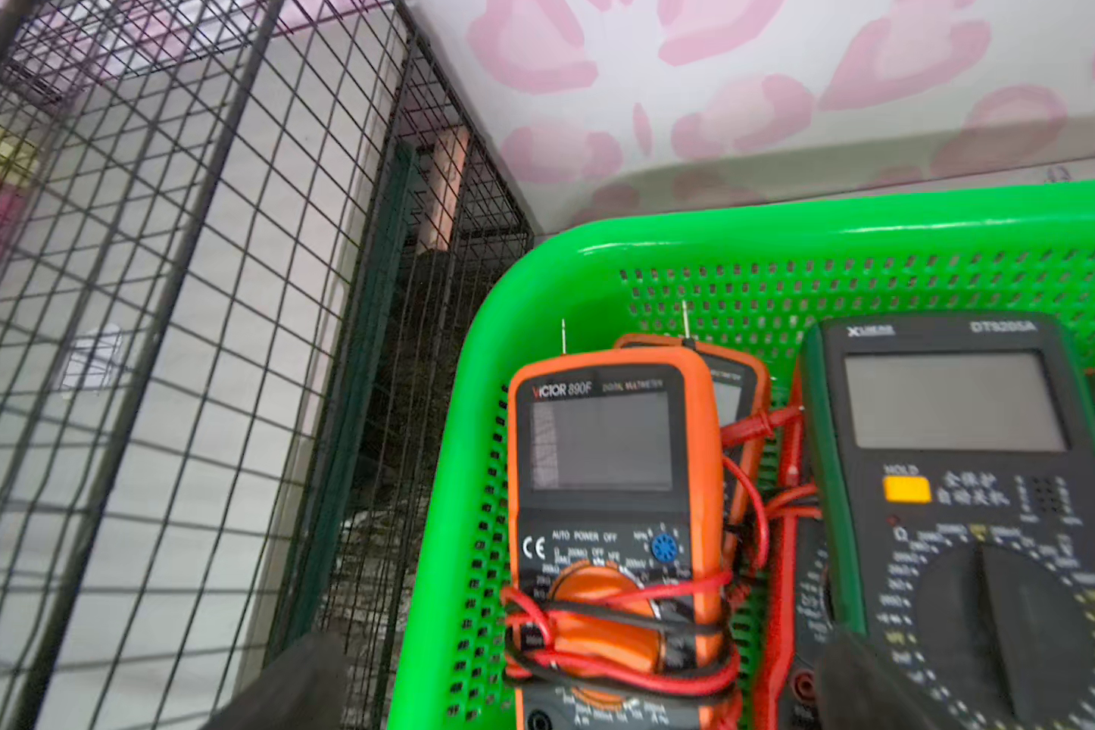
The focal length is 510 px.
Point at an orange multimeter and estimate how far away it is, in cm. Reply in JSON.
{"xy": [621, 653], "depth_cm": 16.6}
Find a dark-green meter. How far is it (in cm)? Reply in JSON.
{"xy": [974, 528], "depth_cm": 15.8}
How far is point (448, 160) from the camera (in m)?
0.279
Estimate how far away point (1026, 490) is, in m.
0.160
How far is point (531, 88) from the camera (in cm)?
27.1
